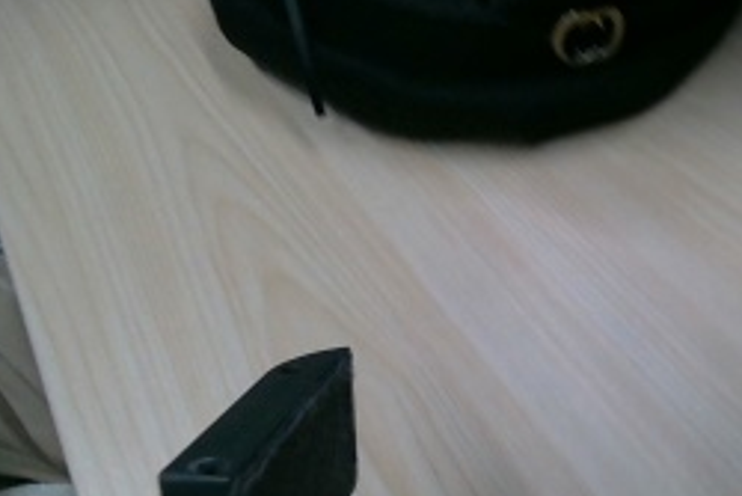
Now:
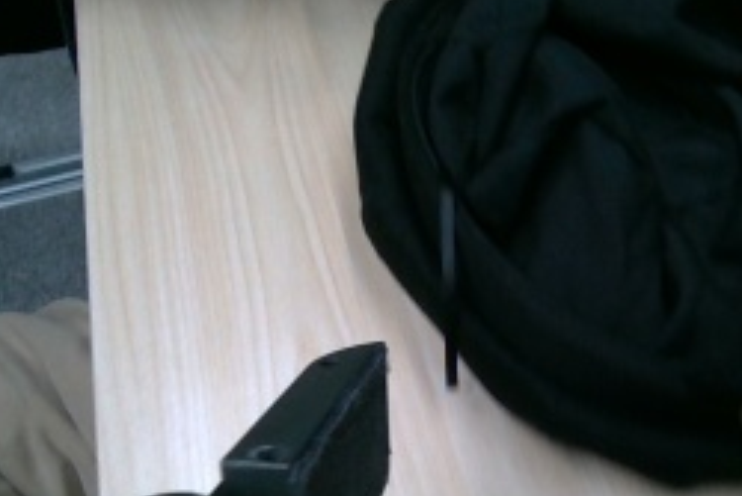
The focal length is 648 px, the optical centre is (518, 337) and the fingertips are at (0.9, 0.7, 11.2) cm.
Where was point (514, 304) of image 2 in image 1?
[348, 3]
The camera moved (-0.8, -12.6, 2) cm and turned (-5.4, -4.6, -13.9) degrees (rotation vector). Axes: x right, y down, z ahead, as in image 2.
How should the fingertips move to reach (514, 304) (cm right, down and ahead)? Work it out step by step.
Match in image 1: (348, 3)
Lens distortion: small
Corrected for the turn = (348, 3) rotated by (5.4, 4.6, 13.9) degrees = (490, -100)
Disparity in y = -100 - 304 = -404 px
Pixels from centre = -100 - 337 = -437 px
Depth = (focal length * move down - pixels from centre * move ahead) / disparity = (648 * (-12.6) - (-437) * 2) / (-404) = (-8164.8 - (-874)) / (-404) = -7290.8 / (-404) = 18.0 cm
Right of the camera = (x - centre x) * depth / focal length = (514 - 518) * 18.0 / 648 = -0.1 cm
Down from the camera = (y - centre y) * depth / focal length = (304 - 337) * 18.0 / 648 = -0.9 cm
Offset = (right, down, depth) - fingertips = (-0.1, -0.9, 18.0) - (0.9, 0.7, 11.2) = (-1.0, -1.6, 6.8) cm
Would the fingertips close on that exact spot? no
